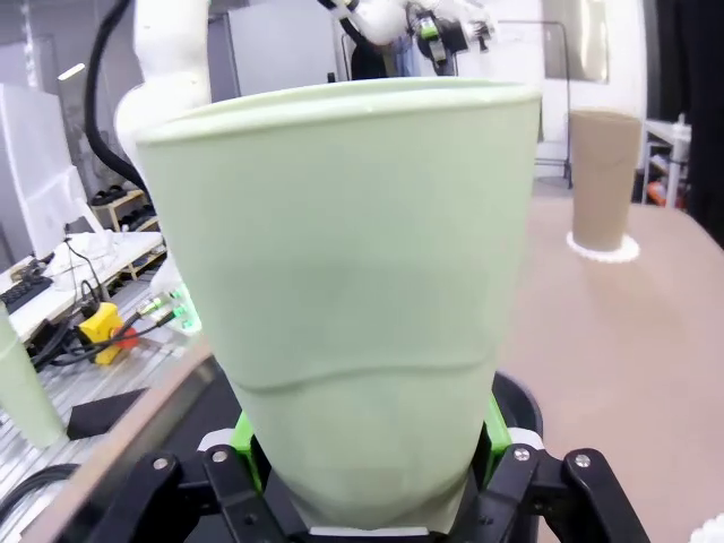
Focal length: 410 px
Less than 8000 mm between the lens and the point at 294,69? Yes.
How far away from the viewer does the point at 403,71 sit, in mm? It's about 3191 mm away.
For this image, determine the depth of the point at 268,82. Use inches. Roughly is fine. Roughly 143 in from the viewpoint.
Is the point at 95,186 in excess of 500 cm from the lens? No.
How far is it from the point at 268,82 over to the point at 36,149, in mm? 3439 mm
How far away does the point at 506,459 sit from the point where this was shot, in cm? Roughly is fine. I'd estimate 10 cm.
